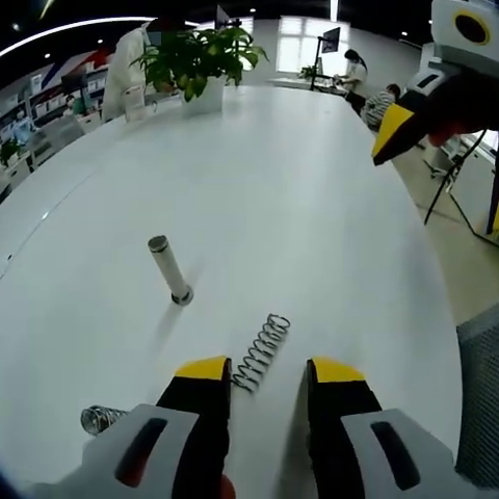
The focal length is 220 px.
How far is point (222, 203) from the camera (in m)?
0.231
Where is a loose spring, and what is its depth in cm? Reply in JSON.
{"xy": [261, 350], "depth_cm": 13.2}
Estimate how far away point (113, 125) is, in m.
0.625
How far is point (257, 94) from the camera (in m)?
0.938
